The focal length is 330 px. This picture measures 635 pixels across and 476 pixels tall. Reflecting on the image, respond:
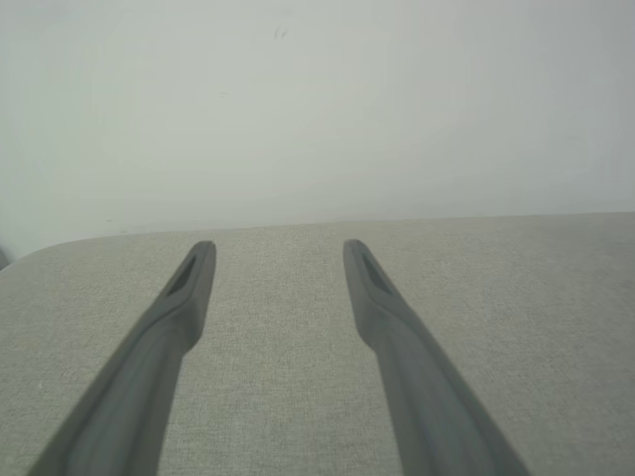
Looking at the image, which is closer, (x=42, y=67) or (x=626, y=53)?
(x=42, y=67)

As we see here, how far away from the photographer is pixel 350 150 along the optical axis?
608 millimetres

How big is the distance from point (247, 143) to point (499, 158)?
0.485 meters

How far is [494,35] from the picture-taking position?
53.1 cm

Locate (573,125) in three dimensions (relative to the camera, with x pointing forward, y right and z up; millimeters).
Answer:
(619, 482, 211)

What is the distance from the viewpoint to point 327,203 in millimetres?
659

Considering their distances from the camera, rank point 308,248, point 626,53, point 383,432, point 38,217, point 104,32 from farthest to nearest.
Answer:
point 38,217, point 626,53, point 104,32, point 308,248, point 383,432

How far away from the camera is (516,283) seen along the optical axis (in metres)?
0.333

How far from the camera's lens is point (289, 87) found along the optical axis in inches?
21.47

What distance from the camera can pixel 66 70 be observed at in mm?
501

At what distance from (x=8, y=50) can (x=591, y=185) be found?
1.126m

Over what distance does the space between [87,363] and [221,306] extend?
116mm

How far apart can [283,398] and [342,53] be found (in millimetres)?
518

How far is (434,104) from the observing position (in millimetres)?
579

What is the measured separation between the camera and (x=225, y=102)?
54.9 centimetres

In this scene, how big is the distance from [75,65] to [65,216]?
31.3 centimetres

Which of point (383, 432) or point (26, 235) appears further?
point (26, 235)

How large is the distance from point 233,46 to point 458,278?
0.482m

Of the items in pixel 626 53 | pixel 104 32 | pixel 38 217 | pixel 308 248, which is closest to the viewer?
pixel 308 248

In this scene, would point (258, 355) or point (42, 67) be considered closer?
point (258, 355)

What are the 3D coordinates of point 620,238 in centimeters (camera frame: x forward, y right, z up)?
(41.7, 38.0, 0.0)

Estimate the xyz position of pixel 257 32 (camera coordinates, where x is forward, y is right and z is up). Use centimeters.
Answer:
(49.9, -9.5, 33.2)

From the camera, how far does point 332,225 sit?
46.9cm
